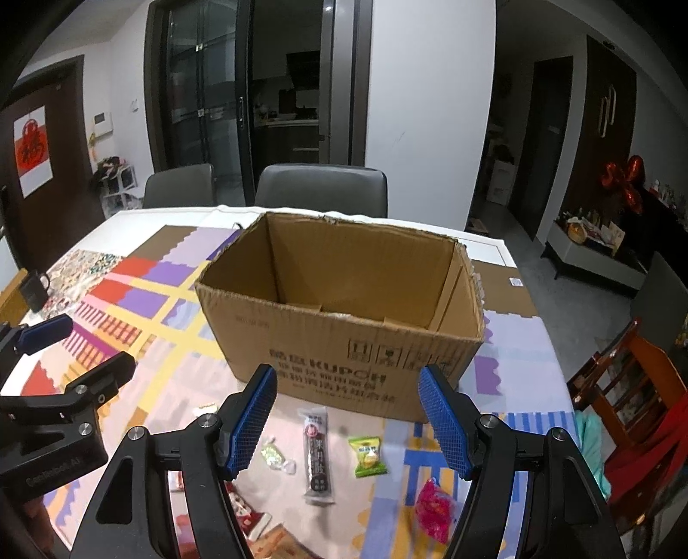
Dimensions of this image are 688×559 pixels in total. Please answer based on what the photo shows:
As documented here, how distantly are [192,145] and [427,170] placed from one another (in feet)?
5.117

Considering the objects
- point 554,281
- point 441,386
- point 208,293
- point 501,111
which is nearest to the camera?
point 441,386

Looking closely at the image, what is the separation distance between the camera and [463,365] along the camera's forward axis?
0.179 metres

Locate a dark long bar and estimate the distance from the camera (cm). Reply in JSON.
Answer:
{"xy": [317, 456], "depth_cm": 22.2}

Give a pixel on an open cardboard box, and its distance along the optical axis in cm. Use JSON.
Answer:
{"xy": [344, 352], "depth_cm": 19.6}

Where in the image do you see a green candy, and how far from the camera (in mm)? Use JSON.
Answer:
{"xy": [366, 456], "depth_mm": 225}

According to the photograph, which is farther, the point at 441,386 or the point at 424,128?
the point at 424,128

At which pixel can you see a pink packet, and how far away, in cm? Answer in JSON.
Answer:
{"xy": [434, 511], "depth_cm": 15.3}

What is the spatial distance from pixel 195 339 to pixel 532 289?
6.766 ft

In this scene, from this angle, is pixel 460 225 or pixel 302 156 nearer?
pixel 460 225

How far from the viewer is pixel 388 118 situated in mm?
1062

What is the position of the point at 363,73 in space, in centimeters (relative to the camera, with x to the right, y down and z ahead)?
(7.6, -105.5, 92.5)

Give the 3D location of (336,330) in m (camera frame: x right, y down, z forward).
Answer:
(-0.008, 0.023, 0.180)

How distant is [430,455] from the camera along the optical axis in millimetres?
234

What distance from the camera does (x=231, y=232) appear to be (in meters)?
0.580

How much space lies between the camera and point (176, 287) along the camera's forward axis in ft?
1.381

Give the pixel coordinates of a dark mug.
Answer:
(34, 290)

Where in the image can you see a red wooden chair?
[632, 386]

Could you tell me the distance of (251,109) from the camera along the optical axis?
1.236 metres

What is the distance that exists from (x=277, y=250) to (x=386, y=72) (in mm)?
1172

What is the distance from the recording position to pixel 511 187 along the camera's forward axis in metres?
2.750

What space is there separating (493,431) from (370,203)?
0.661 m

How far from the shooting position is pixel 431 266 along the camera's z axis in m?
0.293
